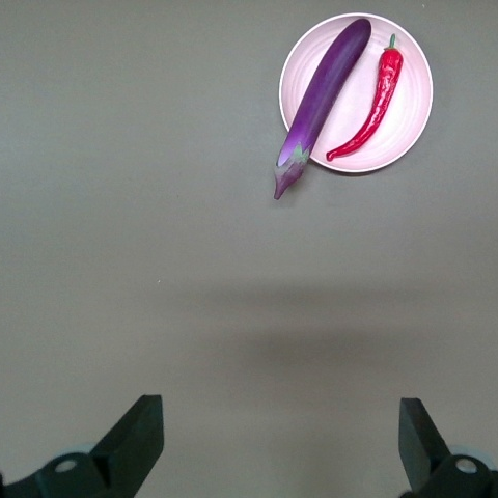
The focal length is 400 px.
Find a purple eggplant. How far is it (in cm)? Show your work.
Position in the image: (342, 54)
Endpoints: (303, 100), (329, 113)
Size in the image = sqrt((329 - 303)^2 + (113 - 100)^2) = 29 px
True size: about 3.6 cm
Depth = focal length * true size / size in the image = 400 * 3.6 / 29 = 49.7 cm
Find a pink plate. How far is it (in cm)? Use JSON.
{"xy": [407, 114], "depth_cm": 53.3}
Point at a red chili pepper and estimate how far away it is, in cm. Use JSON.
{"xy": [391, 59], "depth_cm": 50.2}
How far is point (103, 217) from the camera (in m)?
0.572
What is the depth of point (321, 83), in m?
0.495
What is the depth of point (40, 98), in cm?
55.2
